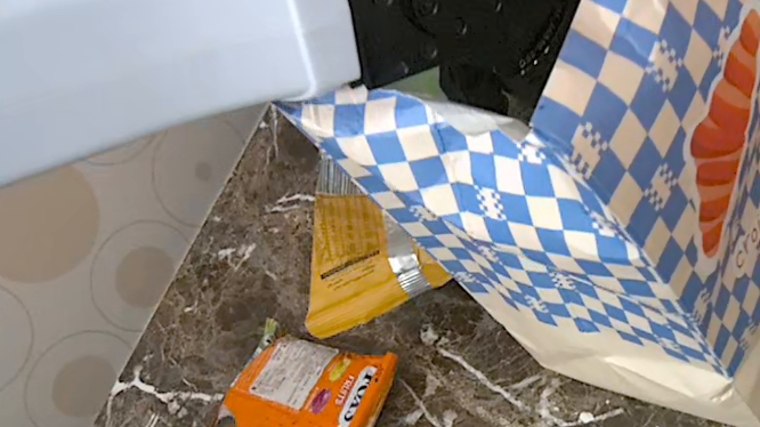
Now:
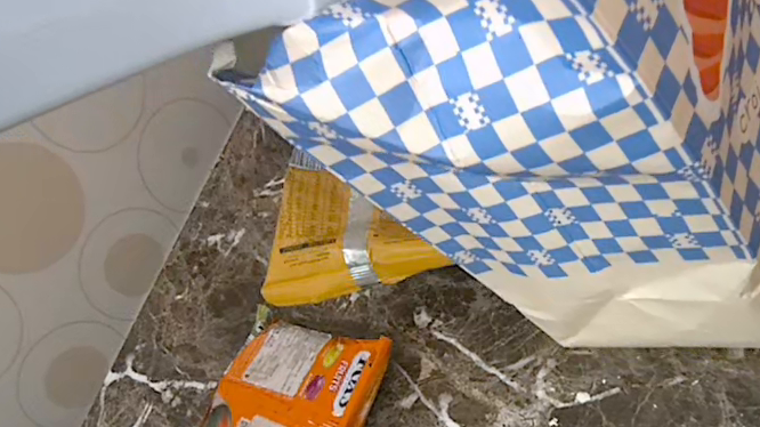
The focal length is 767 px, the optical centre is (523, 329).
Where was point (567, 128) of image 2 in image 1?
moved
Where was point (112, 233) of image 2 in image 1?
[124, 245]
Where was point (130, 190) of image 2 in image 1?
[143, 203]
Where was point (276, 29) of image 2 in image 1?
moved
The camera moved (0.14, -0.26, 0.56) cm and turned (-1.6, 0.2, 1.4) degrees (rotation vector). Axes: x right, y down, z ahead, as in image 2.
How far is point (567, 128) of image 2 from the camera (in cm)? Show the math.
Match in image 1: it moved, so can't triangulate
Depth by eye ~ 24.8 cm
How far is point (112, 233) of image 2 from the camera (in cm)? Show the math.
Match in image 1: (124, 245)
Lens distortion: small
With the camera's turn undone = (124, 245) rotated by (1.6, -0.2, -1.4) degrees = (117, 233)
Disparity in x = 117 - 112 = 5 px, too small to triangulate
Depth by eye ~ 71.2 cm
